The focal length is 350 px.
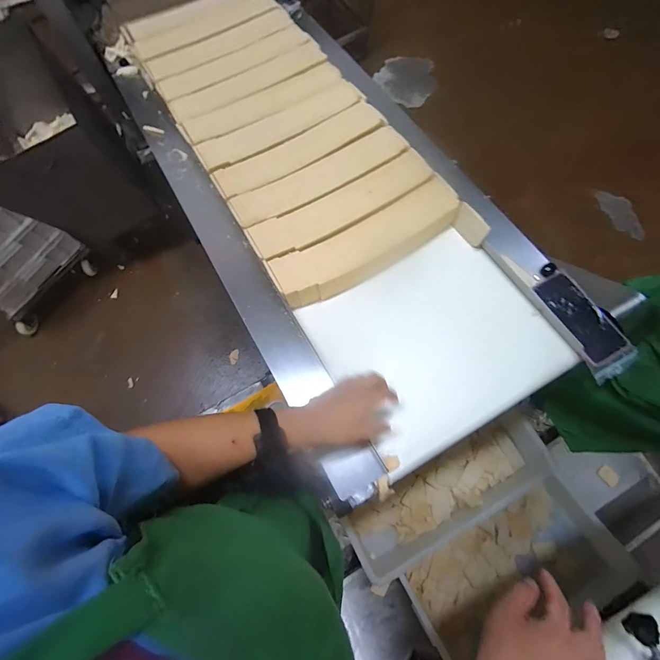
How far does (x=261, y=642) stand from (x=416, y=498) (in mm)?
1009

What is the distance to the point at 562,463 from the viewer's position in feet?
4.550

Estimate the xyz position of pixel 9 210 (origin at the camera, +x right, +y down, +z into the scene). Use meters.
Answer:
(-1.097, -0.409, 1.208)

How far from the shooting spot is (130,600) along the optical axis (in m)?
0.169

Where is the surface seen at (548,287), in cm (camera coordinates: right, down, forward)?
(39.0, -7.6, 62.9)

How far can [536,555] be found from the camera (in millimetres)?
1235

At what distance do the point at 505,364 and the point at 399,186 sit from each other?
0.375 metres

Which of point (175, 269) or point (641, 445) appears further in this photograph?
point (175, 269)

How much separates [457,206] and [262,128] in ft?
1.410

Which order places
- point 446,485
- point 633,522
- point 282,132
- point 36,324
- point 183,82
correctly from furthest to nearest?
point 36,324 > point 633,522 > point 446,485 > point 183,82 > point 282,132

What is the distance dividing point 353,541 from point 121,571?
100.3 cm

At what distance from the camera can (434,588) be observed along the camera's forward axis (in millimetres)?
1197

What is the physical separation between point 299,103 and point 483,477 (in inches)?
47.29

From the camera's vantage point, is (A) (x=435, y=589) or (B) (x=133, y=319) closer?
(A) (x=435, y=589)

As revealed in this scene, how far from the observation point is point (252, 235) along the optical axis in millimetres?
639

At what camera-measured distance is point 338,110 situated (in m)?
0.754

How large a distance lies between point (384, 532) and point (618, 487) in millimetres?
1005

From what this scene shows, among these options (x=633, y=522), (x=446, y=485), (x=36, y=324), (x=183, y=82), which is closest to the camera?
(x=183, y=82)

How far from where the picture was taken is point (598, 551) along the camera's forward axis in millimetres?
1177

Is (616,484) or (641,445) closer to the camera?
(641,445)

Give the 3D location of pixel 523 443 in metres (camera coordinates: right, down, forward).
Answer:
(0.651, 0.382, 1.186)

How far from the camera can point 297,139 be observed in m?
0.723

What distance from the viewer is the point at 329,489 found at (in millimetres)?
509
